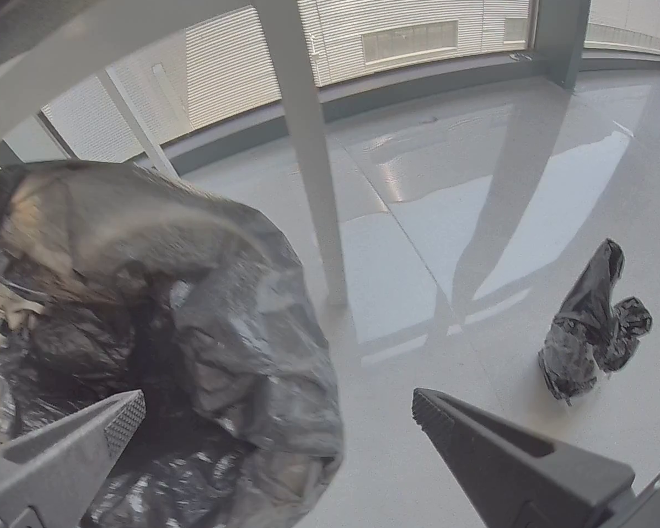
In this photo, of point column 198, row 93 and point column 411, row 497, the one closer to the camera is point column 411, row 497.
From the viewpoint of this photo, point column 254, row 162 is 0.616 metres away.
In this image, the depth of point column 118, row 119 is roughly 0.525 metres.
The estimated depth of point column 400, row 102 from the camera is 0.673 metres.
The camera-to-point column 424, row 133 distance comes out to 0.600 metres.
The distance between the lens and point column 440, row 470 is 0.277 metres.
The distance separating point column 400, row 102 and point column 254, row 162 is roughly 0.408 metres.
